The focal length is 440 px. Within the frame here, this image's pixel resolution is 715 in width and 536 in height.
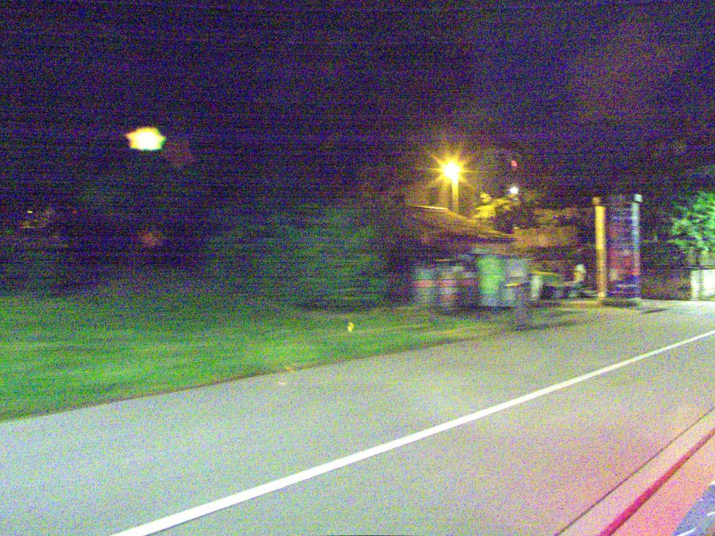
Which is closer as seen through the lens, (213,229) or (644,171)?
(213,229)

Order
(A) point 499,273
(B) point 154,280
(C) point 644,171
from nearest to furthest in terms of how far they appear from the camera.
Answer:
(B) point 154,280
(A) point 499,273
(C) point 644,171

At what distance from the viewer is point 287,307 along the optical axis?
12.2m

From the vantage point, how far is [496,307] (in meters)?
15.6

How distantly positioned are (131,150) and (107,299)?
4102mm

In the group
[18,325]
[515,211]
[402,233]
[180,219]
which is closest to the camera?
[18,325]

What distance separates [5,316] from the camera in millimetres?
9472

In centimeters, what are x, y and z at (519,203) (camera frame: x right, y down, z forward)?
(1048, -397, 2829)

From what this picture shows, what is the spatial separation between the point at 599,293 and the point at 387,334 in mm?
16151

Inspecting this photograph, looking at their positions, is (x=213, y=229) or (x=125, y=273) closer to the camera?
(x=213, y=229)

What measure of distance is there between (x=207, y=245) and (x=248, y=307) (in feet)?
10.1

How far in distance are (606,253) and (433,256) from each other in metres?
7.41

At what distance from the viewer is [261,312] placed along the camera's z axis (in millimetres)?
11623

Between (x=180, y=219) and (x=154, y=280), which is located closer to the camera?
(x=180, y=219)

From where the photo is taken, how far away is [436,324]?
1102 cm

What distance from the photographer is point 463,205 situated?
36.0m

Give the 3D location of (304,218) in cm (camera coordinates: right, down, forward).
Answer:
(-147, -132, 1229)

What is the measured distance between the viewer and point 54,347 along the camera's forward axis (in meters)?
7.42

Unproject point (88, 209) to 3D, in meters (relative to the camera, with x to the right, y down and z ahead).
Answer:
(-6.64, -1.41, 11.15)

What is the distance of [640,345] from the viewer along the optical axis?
26.9 feet

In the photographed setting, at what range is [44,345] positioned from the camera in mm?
7494

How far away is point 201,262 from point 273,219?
362 centimetres

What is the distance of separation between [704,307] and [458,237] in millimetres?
8817
